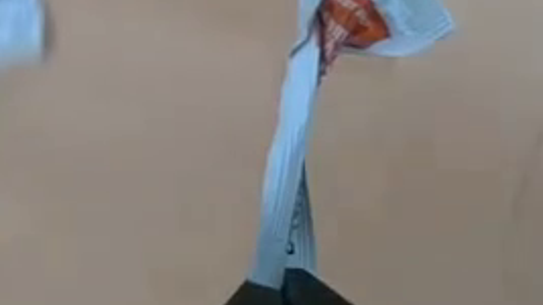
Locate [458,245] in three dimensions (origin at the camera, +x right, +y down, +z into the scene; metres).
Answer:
(0.057, 0.028, 0.207)

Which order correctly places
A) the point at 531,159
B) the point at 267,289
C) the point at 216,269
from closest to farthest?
the point at 267,289, the point at 531,159, the point at 216,269

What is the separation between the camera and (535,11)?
0.195m

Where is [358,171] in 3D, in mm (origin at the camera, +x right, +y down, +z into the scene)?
(27, 6, 212)

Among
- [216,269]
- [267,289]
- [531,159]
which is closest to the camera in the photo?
[267,289]

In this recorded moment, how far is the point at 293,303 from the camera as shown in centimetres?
8.9

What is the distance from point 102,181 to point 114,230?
18mm

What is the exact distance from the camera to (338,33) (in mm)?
123

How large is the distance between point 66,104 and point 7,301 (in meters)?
0.083

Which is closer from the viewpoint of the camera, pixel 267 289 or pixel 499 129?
pixel 267 289

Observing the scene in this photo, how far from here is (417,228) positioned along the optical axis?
21.0 centimetres

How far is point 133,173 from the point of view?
0.231 metres

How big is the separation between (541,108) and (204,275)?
11.9 cm

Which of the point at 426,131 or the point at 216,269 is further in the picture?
the point at 216,269

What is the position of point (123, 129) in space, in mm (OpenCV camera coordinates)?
(-52, -8, 230)

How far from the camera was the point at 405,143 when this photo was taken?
0.208m

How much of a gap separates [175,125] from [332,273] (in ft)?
0.236

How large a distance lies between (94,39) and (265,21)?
2.41 inches

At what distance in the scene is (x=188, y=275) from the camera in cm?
23.0

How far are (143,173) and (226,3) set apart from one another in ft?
0.212

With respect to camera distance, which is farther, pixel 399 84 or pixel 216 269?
pixel 216 269

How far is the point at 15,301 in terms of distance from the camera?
249mm

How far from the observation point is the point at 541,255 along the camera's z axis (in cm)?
20.2
